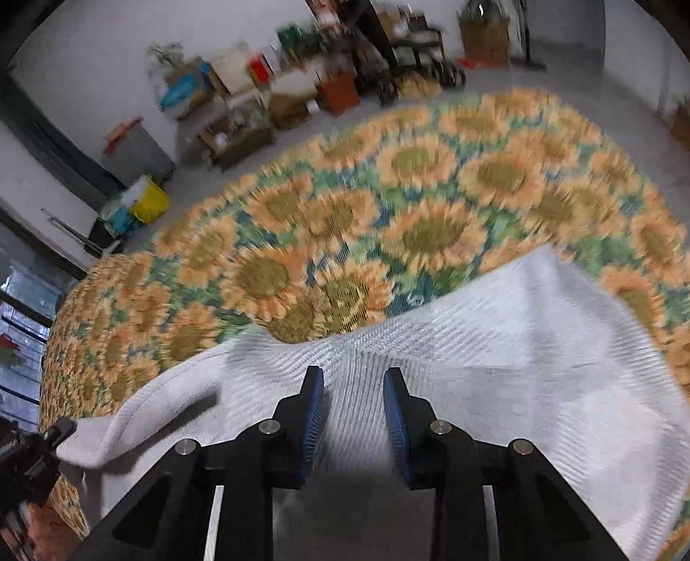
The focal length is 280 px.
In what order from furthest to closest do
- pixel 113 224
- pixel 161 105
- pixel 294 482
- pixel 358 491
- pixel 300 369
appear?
pixel 113 224 → pixel 161 105 → pixel 300 369 → pixel 358 491 → pixel 294 482

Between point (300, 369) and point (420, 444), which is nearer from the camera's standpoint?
point (420, 444)

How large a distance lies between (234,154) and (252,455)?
195.0 cm

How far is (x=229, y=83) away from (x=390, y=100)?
1099 millimetres

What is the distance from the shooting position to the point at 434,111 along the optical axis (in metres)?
0.209

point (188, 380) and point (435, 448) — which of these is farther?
point (188, 380)

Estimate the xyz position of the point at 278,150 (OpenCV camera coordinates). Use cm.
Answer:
(-41.6, -82.9, 159.8)

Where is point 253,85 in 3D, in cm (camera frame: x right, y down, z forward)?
(-63.4, -137.1, 152.4)

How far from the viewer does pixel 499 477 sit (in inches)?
2.28

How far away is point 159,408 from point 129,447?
5.0cm

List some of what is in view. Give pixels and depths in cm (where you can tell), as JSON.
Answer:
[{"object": "yellow bag", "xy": [150, 202], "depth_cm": 174.3}, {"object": "pale grey knitted garment", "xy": [519, 346]}]

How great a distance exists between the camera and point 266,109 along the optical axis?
1578 millimetres

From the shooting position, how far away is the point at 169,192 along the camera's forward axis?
6.515 feet

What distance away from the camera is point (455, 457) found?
0.062 metres

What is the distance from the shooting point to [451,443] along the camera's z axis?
0.224ft

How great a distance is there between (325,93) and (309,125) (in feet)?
0.839

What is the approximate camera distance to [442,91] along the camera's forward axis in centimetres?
142.0

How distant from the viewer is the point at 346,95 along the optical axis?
4.935 feet
